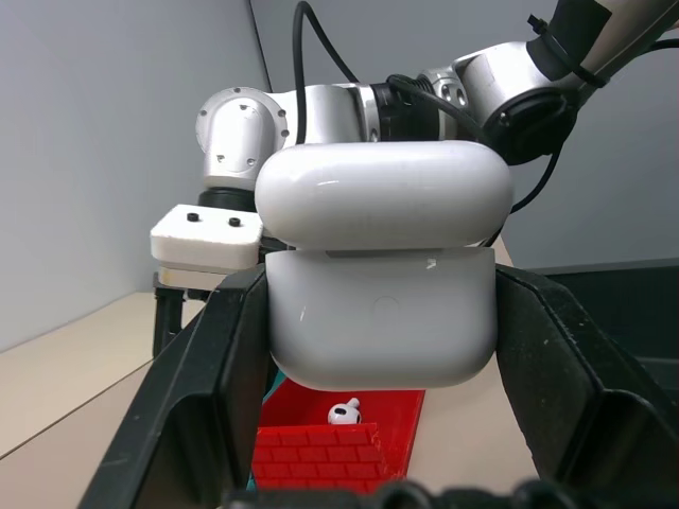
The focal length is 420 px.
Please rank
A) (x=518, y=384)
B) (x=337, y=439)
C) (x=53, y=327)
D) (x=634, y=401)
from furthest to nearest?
(x=53, y=327) → (x=337, y=439) → (x=518, y=384) → (x=634, y=401)

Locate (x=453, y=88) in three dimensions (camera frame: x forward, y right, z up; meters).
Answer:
(0.276, 0.076, 0.112)

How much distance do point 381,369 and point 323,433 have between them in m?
0.12

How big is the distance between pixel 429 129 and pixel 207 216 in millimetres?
166

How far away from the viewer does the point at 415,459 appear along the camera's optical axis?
8.71 inches

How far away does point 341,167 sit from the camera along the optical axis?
0.253ft

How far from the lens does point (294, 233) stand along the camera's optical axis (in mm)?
81

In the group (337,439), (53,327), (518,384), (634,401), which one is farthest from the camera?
(53,327)

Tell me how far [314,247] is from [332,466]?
151mm

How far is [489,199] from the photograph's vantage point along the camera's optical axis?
7.7 cm

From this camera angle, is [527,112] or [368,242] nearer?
[368,242]

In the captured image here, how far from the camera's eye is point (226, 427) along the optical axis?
62mm

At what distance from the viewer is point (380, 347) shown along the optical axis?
0.08 m

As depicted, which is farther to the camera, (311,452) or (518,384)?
(311,452)

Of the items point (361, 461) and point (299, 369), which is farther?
point (361, 461)

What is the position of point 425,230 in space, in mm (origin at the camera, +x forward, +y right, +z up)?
(79, 16, 5)

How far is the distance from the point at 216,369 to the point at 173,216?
14.2 centimetres

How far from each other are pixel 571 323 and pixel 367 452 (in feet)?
0.48

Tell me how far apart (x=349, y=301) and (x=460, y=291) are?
0.02 m

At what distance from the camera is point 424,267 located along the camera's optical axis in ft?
0.28

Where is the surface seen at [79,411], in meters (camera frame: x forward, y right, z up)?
(0.399, -0.252, -0.152)

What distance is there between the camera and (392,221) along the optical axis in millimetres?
78

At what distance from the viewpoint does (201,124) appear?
10.11 inches
